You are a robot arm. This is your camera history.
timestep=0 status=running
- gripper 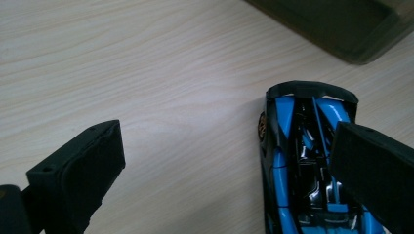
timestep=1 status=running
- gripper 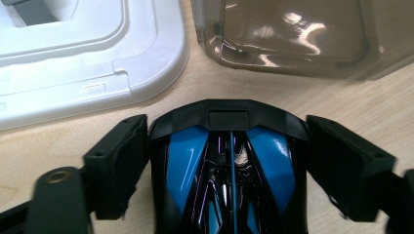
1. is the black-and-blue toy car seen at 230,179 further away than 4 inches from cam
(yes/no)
no
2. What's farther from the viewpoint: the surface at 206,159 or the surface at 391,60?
the surface at 391,60
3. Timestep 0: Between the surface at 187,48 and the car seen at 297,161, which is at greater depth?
the surface at 187,48
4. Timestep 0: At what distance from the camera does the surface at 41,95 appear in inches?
7.2 inches
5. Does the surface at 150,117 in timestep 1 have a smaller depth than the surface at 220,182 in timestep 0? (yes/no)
yes
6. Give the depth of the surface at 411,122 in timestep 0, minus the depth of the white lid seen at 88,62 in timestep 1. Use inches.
2.5 inches
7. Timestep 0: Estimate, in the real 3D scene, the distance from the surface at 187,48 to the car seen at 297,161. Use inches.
5.9 inches
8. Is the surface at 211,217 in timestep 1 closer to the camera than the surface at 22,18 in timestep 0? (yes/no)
yes
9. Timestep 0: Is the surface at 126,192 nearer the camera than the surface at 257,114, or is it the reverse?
the surface at 126,192
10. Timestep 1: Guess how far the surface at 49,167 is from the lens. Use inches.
4.4 inches
